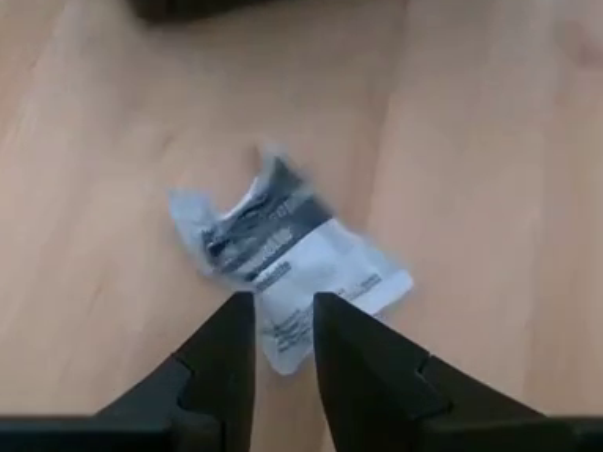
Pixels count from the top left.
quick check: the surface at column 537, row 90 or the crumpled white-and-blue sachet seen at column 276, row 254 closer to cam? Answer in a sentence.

For the surface at column 537, row 90 versus the crumpled white-and-blue sachet seen at column 276, row 254, closer to the camera is the crumpled white-and-blue sachet seen at column 276, row 254.

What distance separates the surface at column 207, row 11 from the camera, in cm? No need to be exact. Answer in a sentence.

The surface at column 207, row 11 is at a depth of 13 cm.

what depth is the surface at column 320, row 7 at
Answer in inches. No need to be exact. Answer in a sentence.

The surface at column 320, row 7 has a depth from the camera of 6 in.

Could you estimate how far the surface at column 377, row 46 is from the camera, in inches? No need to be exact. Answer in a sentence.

In this image, the depth of the surface at column 377, row 46 is roughly 6 in.

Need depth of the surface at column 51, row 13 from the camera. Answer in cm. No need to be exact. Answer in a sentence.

Relative to the camera, the surface at column 51, row 13 sits at a depth of 13 cm.

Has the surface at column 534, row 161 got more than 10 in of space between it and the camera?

No.

